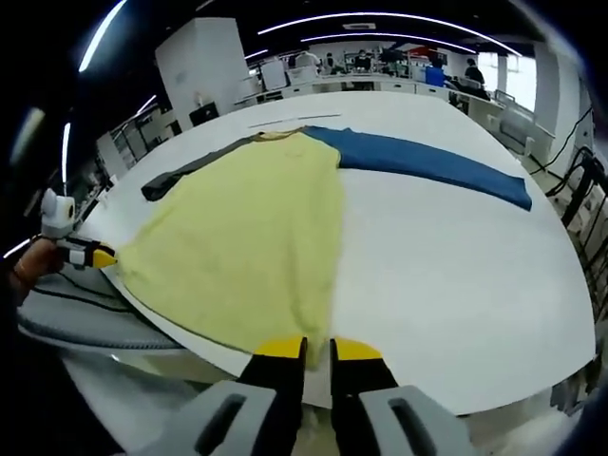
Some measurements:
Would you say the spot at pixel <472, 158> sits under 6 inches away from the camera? No.
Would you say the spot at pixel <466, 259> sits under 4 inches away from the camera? No.
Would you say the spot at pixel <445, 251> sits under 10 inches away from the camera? Yes.
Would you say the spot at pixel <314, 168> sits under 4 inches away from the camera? No.
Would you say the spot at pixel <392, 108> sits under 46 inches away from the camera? Yes.
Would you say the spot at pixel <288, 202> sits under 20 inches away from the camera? Yes.
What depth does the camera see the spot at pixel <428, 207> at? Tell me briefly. Its depth is about 7.3 inches.
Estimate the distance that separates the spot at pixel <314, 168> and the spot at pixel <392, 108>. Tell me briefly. That's roughly 18.1 inches.
